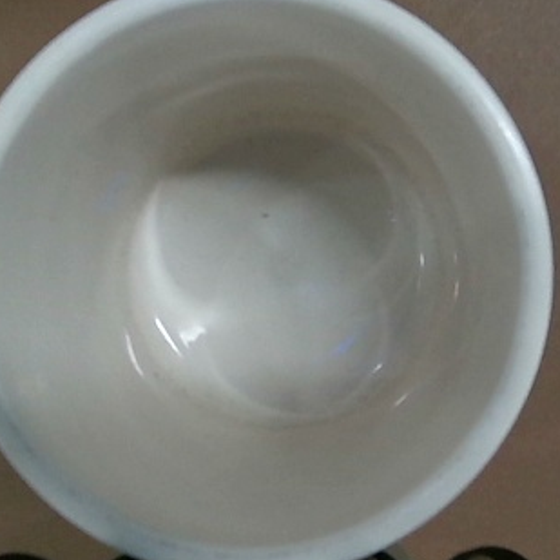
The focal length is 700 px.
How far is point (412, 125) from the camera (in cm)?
15.1
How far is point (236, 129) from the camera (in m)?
0.178
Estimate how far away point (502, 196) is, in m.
0.127
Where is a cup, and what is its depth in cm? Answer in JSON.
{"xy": [251, 238], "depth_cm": 18.4}
